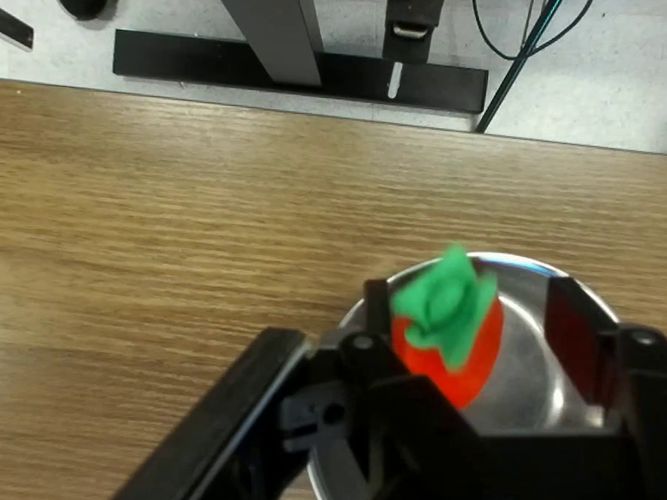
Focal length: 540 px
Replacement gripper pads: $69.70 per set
How much is the distance from the spot at <170, 389> to the red plush toy @ <453, 379>, in centimeters?
~12.7 centimeters.
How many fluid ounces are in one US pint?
There are 16 US fluid ounces in one US pint.
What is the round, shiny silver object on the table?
A metal bowl or dish
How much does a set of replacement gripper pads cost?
A set of replacement gripper pads costs $69.70.
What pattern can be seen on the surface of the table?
The table has a brown wood-grain pattern of fine streaks.
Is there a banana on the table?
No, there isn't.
the spot at <379, 331> vs the red plush toy @ <453, 379>, which is further away
The red plush toy @ <453, 379>.
